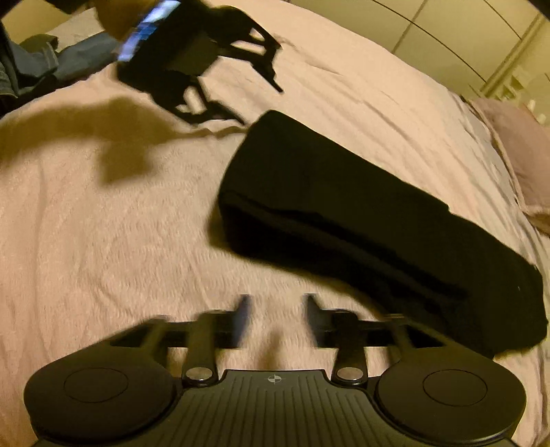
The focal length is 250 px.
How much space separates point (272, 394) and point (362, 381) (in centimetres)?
2.3

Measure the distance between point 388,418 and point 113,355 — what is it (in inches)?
2.92

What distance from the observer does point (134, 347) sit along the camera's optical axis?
7.0 cm

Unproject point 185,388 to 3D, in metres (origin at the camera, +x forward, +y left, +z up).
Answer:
(0.054, 0.021, -0.038)

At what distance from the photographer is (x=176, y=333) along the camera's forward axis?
7.9 centimetres

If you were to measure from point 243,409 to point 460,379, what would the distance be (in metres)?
0.055

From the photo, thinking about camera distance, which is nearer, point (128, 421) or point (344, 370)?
point (128, 421)

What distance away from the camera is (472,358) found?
5.1cm

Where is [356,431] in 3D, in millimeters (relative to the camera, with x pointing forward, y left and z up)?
(39, -18, -40)

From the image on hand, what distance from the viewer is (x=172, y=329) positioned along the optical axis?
80 millimetres

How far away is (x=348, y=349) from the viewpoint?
7.0 cm

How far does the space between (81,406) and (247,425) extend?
0.128 ft

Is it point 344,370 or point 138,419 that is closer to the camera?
point 138,419

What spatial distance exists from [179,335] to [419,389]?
75 millimetres

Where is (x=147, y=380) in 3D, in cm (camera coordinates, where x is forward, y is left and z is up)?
(5.1, 3.0, -3.5)

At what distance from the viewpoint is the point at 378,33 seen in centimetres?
111.6

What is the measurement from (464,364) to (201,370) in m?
0.074

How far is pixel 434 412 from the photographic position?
0.038m

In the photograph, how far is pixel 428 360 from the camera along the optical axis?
56 mm

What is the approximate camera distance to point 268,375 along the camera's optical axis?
58mm
